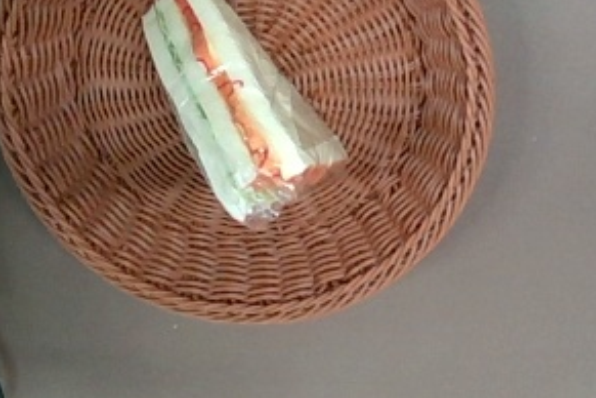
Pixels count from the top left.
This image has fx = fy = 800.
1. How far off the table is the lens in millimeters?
491 mm
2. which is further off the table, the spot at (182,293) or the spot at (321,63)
The spot at (182,293)
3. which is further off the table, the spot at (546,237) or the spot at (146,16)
The spot at (146,16)
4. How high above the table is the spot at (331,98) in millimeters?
18 mm
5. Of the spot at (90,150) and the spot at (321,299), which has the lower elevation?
The spot at (90,150)
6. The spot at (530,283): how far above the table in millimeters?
0 mm
